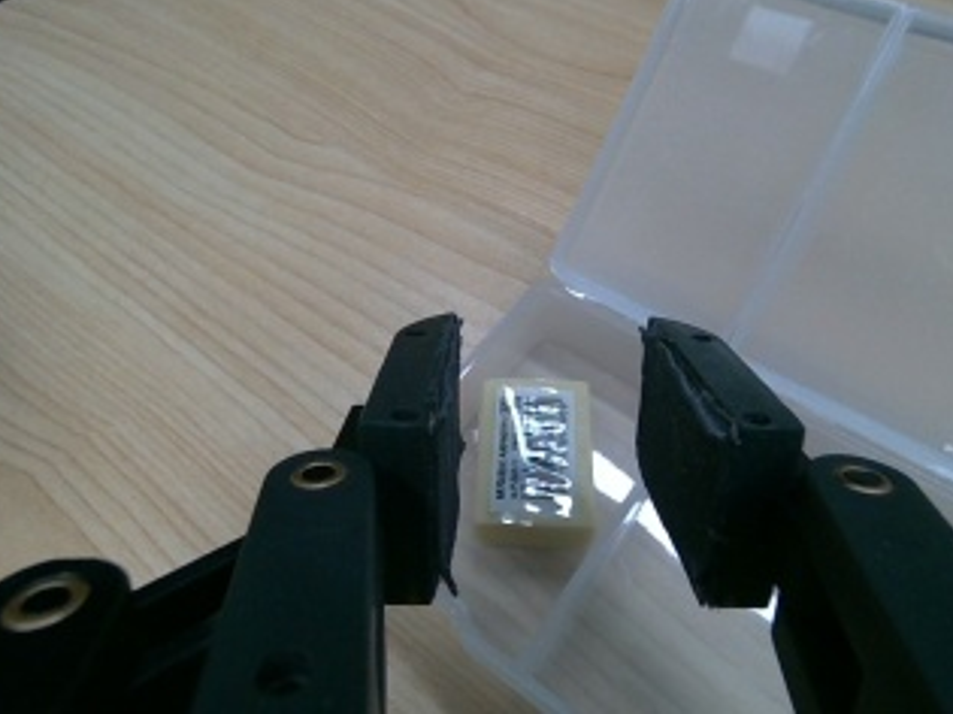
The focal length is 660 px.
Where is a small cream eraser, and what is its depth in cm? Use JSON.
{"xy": [533, 434], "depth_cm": 13.2}
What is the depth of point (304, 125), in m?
0.216
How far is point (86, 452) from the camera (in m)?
0.148
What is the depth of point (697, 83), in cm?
13.4
